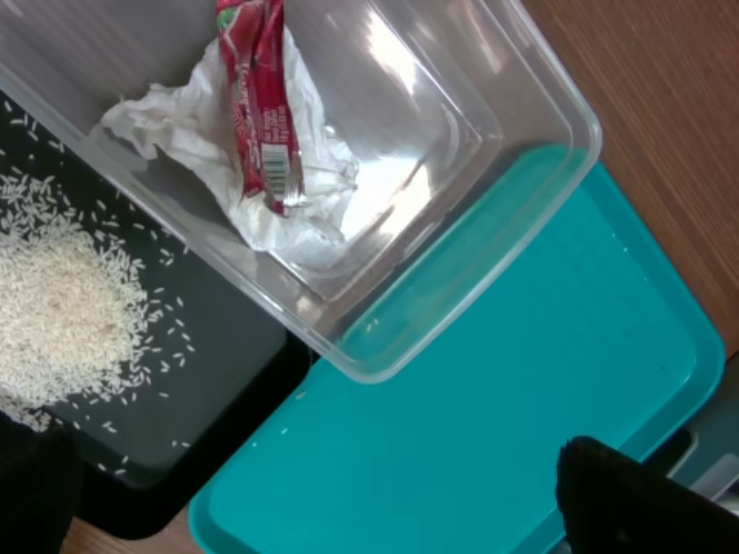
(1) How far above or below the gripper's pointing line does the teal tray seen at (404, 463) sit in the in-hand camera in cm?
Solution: Down 25 centimeters
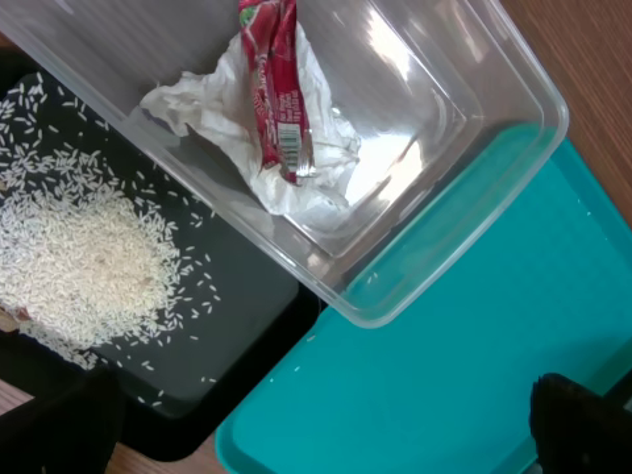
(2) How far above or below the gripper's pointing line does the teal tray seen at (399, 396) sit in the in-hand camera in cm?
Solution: Down 25 centimeters
